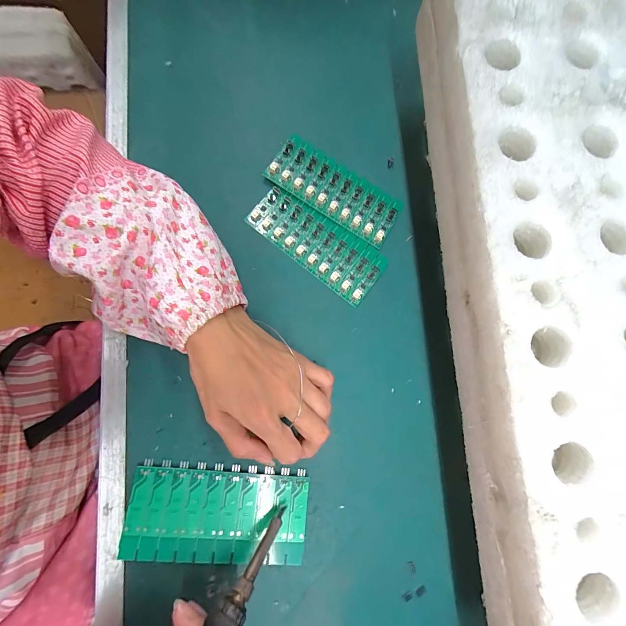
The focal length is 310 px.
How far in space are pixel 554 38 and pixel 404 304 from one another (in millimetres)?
229

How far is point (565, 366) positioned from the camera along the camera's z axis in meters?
0.198

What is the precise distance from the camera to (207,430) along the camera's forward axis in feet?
0.891

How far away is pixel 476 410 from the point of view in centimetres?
23.1

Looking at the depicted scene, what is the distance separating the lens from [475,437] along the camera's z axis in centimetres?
23.2

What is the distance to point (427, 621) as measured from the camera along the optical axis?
0.266 metres

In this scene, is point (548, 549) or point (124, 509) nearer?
point (548, 549)

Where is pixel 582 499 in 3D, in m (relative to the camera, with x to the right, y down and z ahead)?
(0.157, 0.109, 0.183)

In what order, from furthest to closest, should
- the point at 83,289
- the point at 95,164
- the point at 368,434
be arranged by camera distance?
the point at 83,289, the point at 368,434, the point at 95,164

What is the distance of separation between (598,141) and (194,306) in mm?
311

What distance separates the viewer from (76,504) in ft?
1.101

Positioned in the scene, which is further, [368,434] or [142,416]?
[368,434]

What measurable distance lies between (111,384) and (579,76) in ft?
1.432

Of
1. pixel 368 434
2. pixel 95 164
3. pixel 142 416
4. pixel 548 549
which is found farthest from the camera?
pixel 368 434

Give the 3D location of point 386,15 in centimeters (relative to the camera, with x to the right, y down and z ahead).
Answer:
(9.5, -38.5, 40.6)

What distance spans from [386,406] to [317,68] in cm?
46.8

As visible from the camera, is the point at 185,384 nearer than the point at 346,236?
Yes

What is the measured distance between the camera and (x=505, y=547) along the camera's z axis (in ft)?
0.673

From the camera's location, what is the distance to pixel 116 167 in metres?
0.244

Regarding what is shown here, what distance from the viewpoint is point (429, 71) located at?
27.4cm

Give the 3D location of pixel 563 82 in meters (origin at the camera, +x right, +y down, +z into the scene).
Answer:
(0.182, -0.167, 0.228)

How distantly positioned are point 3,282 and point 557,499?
130.3cm

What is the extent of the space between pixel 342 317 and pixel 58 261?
22.7cm
